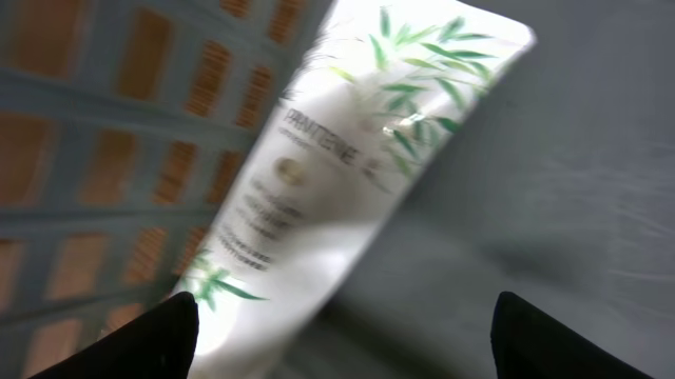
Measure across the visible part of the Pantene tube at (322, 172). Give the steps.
Physical size ≈ 5.8 cm
Edge pixels: (266, 127), (384, 221)
Size in the image = sqrt((384 - 266)^2 + (221 - 127)^2) = 151 px
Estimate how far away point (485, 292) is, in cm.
12.8
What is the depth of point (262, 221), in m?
0.122
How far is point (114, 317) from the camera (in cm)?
13.4
